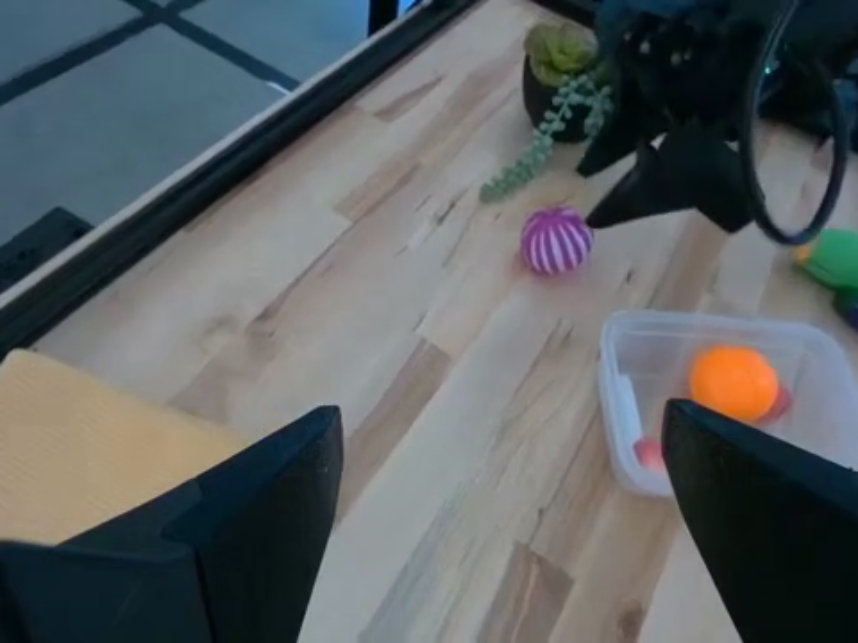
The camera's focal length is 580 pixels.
Operator: Would pulling the toy orange at (x=733, y=381) toward the ball at (x=555, y=233) mean dragging it to the right in the image?
A: no B: yes
Robot: A
Operator: Which way, left or right, should the view swing so the shot moves off the ball at (x=555, y=233) and onto the toy orange at (x=733, y=381)?
A: left B: right
Robot: B
